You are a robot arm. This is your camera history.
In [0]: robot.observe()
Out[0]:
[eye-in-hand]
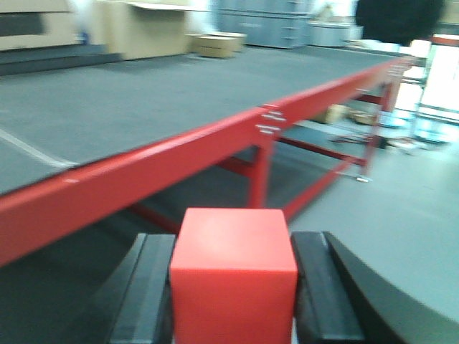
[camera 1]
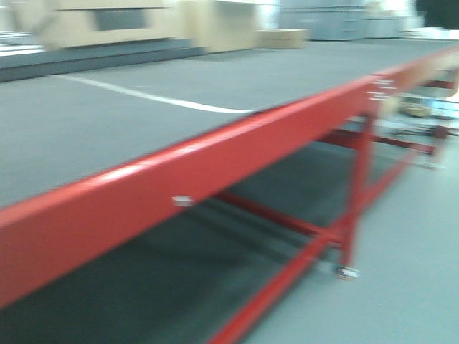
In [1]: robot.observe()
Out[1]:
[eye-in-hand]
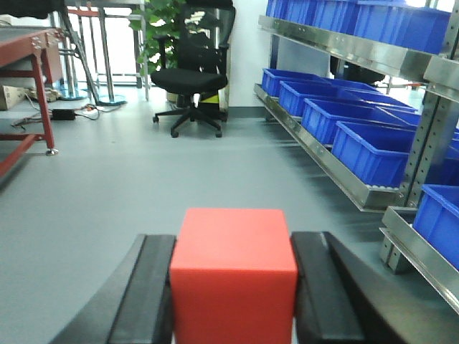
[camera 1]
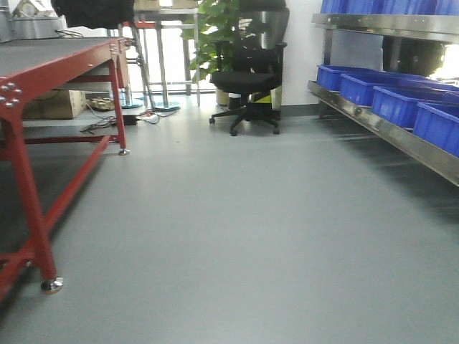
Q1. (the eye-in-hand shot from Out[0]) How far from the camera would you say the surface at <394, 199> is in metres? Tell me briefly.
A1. Estimated at 2.29 m.

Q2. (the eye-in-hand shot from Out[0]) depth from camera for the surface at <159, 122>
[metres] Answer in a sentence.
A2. It's about 0.91 m away.

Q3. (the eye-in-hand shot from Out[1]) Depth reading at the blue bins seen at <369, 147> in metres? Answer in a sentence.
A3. It's about 1.44 m away.

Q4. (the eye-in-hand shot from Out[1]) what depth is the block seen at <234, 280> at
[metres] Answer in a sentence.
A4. I'd estimate 0.09 m.

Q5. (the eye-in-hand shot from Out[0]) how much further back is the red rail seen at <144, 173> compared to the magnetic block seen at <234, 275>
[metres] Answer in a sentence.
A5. The red rail seen at <144, 173> sits 0.64 m further back.

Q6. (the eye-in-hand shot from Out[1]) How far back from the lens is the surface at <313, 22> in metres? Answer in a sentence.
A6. It's about 1.95 m away.

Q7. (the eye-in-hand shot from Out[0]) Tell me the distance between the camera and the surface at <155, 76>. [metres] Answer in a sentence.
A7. The camera is 1.41 m from the surface at <155, 76>.

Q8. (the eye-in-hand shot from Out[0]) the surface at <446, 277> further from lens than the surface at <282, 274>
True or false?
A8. True.

